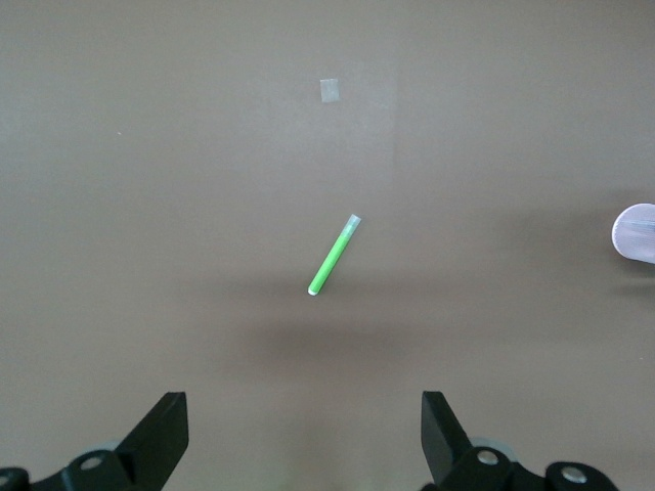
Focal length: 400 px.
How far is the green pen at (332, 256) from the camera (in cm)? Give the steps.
Actual size ~ 13.1 cm
Endpoints: (311, 293), (356, 217)
Size in pixels = sqrt((356 - 311)**2 + (293 - 217)**2) = 88 px
Distance from the camera = focal length * actual size / size in pixels = 400 * 13.1 / 88 = 59.5 cm
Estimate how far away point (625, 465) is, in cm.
63.2
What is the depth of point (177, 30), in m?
0.538
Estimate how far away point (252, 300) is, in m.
0.599
